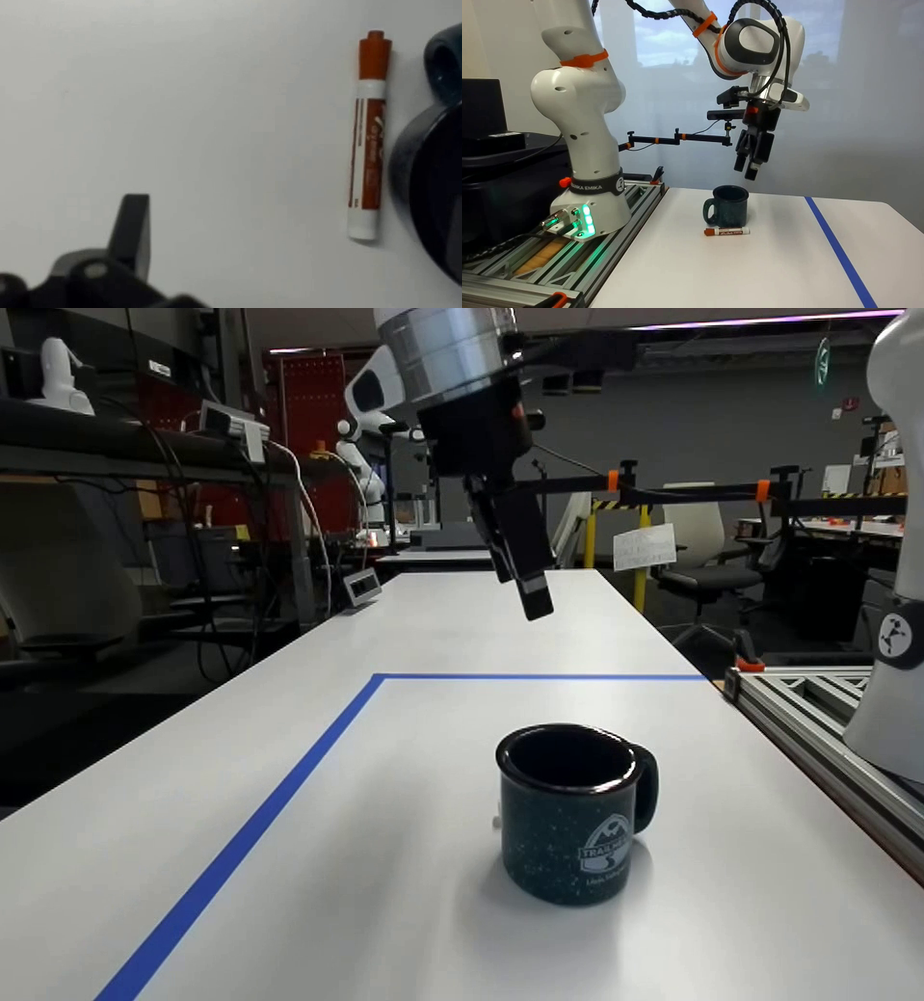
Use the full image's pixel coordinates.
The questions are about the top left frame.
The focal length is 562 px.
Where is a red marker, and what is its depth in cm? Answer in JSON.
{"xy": [368, 150], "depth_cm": 32.5}
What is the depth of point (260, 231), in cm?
34.9
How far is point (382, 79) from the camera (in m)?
0.323
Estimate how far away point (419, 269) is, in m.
0.334
